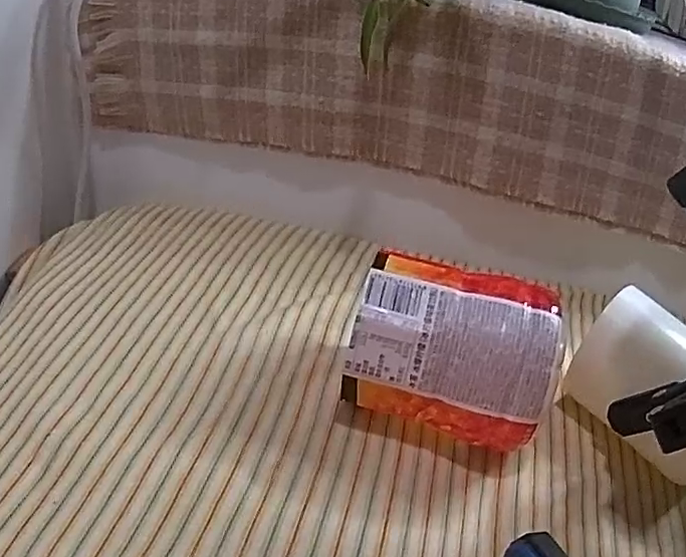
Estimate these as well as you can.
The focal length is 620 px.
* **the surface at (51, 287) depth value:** 37.0 cm
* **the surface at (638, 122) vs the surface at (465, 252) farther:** the surface at (465, 252)
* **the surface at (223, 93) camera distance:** 42.7 cm
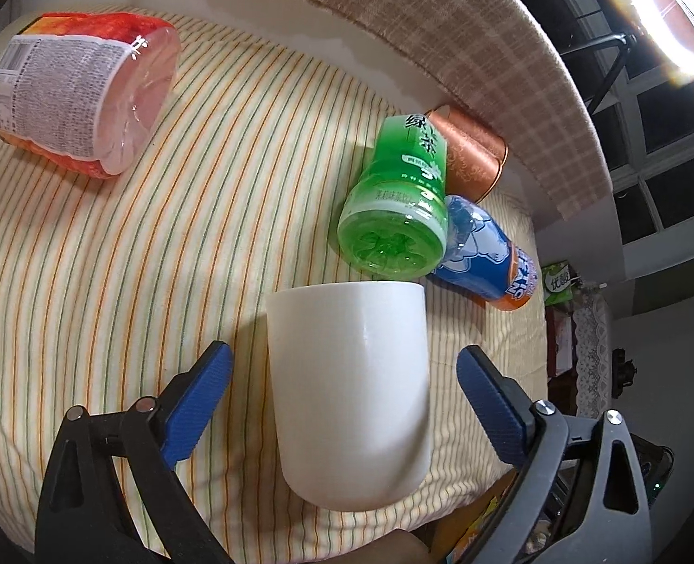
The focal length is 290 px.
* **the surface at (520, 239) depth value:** 37.0 cm
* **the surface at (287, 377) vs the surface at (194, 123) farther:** the surface at (194, 123)
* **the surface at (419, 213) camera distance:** 14.1 cm
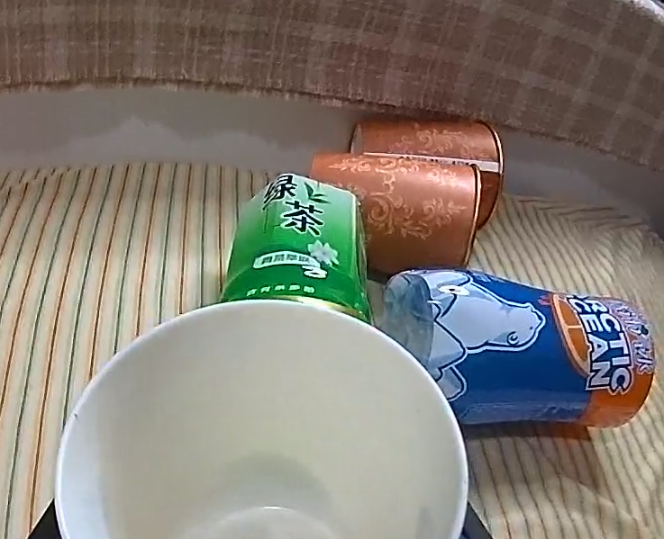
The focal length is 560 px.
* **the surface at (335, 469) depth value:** 13.2 cm
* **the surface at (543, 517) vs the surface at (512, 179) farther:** the surface at (512, 179)
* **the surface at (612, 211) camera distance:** 46.0 cm
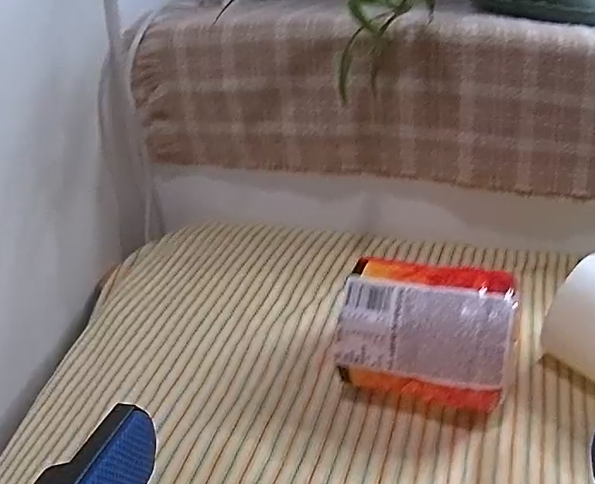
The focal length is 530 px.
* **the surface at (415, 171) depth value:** 43.2 cm
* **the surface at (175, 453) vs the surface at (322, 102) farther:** the surface at (322, 102)
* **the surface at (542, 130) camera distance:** 37.7 cm
